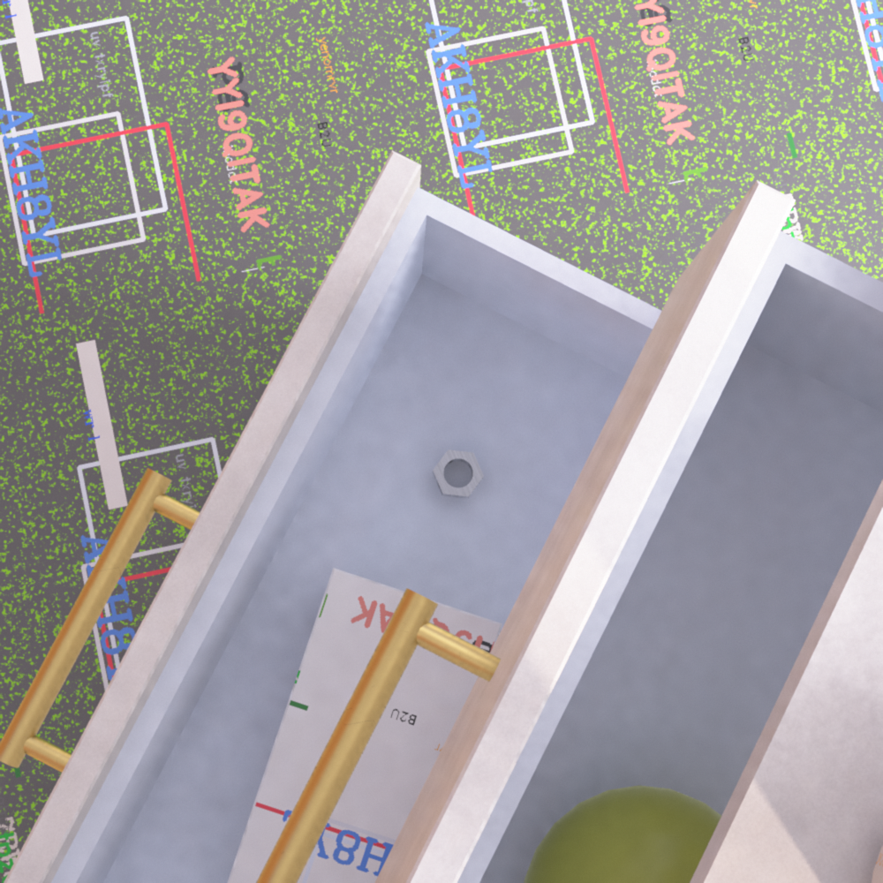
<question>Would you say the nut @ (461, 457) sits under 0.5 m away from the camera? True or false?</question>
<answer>false</answer>
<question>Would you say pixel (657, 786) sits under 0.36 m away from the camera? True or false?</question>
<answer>false</answer>
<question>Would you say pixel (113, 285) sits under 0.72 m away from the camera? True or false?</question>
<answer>false</answer>
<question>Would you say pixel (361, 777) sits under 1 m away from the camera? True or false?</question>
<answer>true</answer>
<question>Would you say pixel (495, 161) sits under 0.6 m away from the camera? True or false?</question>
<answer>false</answer>
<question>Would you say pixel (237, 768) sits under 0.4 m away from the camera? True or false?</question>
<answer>false</answer>
